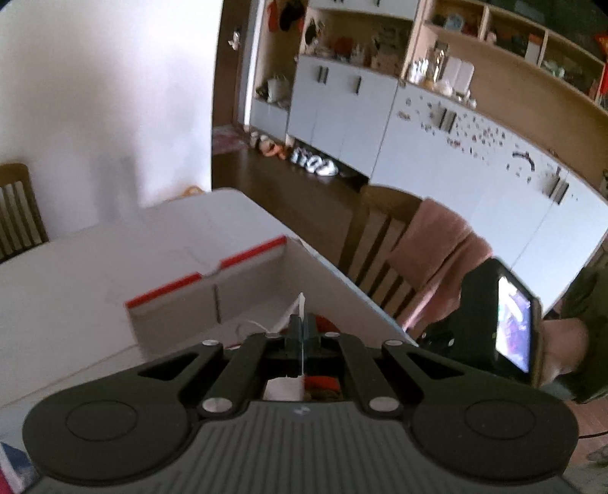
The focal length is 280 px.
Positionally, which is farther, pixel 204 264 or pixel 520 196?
pixel 520 196

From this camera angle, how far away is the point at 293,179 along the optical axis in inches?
87.32

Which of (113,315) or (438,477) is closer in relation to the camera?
(438,477)

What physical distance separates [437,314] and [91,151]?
4.300ft

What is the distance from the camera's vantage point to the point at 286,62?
7.375 feet

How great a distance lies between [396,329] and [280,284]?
0.185m

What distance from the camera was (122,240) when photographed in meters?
0.426

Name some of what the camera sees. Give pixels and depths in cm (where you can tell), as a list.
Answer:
- thin white bag (302,304)
- pink towel (436,251): 61.6 cm
- white table (76,266): 36.3 cm

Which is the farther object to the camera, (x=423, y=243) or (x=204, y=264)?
(x=423, y=243)

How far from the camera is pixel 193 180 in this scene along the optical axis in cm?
130.1

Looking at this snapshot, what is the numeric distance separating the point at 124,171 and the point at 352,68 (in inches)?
64.24

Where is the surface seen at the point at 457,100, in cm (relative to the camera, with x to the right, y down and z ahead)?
(96.9, -95.2, 138.2)

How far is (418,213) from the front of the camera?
0.641m

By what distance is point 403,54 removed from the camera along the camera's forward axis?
4.997 ft

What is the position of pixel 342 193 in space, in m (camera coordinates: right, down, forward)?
(0.318, -0.464, 2.173)

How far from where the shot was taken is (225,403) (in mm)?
58

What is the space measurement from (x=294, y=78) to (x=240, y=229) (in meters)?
2.169

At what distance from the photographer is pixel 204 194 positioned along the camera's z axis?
570 millimetres
